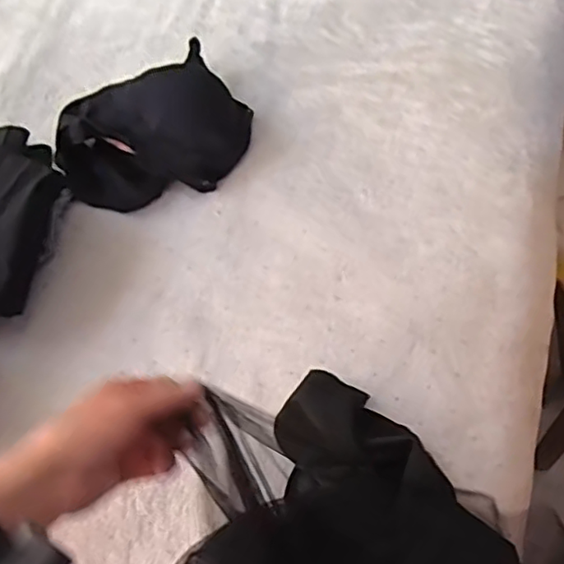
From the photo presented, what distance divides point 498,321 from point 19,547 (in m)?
0.478

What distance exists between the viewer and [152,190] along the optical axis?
71.2 cm

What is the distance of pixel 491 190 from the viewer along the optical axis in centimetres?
71.5

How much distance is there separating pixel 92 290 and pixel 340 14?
0.489 metres

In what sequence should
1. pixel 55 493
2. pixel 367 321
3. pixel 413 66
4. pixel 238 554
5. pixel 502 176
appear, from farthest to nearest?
pixel 413 66 > pixel 502 176 > pixel 367 321 > pixel 238 554 > pixel 55 493

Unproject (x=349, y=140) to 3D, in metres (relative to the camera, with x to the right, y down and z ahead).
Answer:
(0.081, -0.157, 0.764)

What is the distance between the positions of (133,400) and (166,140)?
0.387m

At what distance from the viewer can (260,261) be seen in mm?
672

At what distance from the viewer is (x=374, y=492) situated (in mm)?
463

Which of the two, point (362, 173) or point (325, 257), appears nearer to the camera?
point (325, 257)

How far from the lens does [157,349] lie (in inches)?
24.29

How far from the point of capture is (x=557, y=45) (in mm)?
861

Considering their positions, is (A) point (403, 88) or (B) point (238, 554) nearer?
(B) point (238, 554)

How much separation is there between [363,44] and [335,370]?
0.450m

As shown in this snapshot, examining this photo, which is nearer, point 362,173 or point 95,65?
point 362,173

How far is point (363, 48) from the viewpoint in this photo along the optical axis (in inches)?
32.96

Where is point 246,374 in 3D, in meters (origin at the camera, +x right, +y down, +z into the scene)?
(-0.034, 0.092, 0.603)

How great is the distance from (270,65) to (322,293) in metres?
0.335

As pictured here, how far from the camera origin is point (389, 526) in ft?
1.467

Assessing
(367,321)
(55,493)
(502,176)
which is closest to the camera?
(55,493)

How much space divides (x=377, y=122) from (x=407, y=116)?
0.036 metres

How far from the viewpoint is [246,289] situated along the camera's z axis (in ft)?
2.134

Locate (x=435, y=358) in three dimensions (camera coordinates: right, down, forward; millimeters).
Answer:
(149, 76, 594)
